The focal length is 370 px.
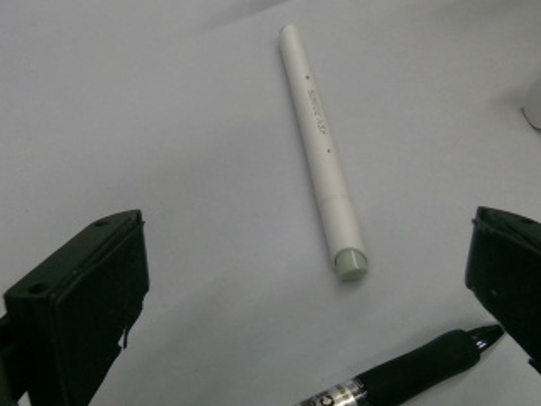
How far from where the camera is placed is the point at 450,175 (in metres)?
0.162

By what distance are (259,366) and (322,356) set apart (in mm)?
20

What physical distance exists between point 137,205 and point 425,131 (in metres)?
0.136

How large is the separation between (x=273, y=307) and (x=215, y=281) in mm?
22

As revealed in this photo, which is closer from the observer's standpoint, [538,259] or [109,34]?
[538,259]

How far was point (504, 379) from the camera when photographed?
11.5cm

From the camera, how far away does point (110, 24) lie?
21.6 centimetres

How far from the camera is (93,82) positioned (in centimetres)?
18.6

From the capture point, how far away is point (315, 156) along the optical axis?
0.151 meters

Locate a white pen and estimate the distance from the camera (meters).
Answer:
[325, 153], 0.150 meters

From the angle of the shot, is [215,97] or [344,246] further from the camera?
[215,97]

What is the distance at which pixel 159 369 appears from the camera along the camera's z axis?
0.113 m

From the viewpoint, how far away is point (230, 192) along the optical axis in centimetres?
15.1

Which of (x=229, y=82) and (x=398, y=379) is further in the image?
(x=229, y=82)

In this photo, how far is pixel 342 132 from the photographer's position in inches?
6.81

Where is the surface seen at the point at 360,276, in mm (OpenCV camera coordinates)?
(32, 26, 130)

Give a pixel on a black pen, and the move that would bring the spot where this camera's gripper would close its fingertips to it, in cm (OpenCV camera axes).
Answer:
[404,373], offset (3.0, 4.2, -0.7)

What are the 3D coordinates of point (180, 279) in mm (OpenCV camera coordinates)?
(-32, 27, 130)

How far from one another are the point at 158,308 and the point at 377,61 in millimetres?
172
